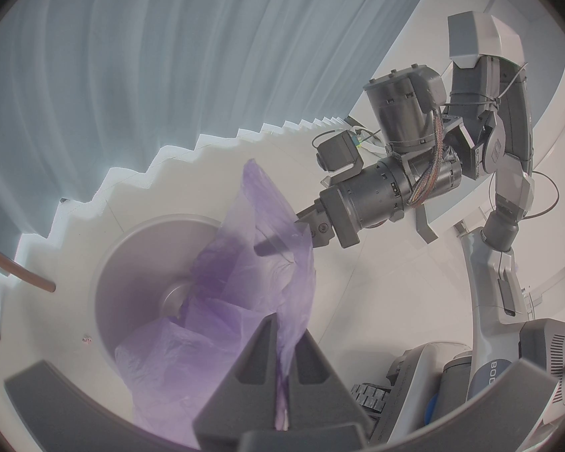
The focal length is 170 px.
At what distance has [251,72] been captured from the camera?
0.499 m

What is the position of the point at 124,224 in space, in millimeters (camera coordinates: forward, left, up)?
(382, 454, 4)

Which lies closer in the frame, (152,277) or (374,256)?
(152,277)

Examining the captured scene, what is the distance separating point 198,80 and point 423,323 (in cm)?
127.3

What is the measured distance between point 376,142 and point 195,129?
6.002 ft

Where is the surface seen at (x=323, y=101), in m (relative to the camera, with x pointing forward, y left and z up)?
(1.095, -0.306, 0.922)

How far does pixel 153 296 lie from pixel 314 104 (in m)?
1.373

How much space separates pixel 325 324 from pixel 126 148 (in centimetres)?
78.6

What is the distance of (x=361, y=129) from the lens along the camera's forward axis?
5.465 feet

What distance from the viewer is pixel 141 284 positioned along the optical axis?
0.740ft

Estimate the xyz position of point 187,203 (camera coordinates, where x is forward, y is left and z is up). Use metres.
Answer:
(0.499, 0.301, 0.072)

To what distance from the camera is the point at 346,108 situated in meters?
1.559

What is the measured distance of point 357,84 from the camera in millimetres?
1272

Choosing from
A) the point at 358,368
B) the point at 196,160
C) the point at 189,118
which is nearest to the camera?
the point at 358,368

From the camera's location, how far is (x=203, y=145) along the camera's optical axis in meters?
0.682

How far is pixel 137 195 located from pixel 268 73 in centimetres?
71.2

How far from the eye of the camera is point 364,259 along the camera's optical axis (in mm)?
650

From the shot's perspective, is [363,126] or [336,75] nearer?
[336,75]

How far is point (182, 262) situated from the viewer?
0.946 ft

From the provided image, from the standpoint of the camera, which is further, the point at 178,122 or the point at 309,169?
the point at 309,169

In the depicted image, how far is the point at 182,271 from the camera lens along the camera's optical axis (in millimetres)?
318

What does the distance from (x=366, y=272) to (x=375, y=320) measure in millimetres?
181

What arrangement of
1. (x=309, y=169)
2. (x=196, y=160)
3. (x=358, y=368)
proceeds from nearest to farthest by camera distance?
(x=358, y=368) → (x=196, y=160) → (x=309, y=169)
